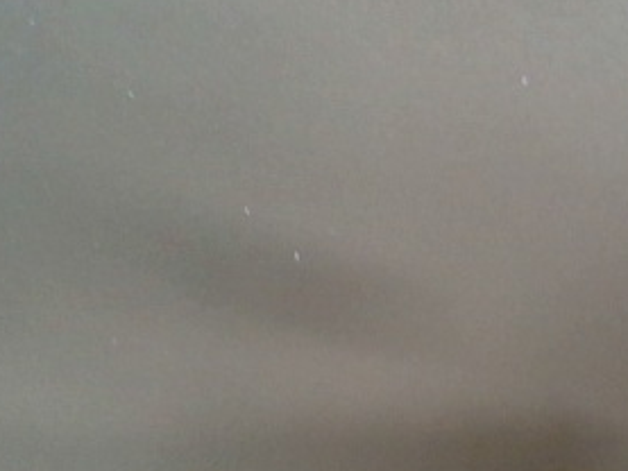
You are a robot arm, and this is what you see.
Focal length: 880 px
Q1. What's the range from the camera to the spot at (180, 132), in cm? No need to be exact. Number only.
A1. 35

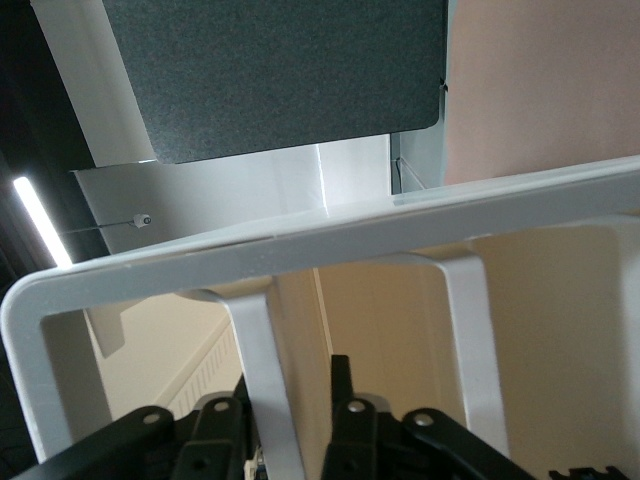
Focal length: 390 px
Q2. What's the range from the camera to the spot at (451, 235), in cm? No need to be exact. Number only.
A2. 11

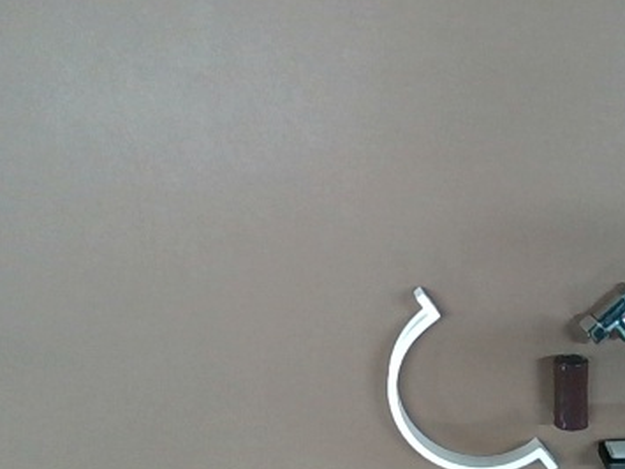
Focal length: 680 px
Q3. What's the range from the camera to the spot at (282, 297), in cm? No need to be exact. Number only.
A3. 60

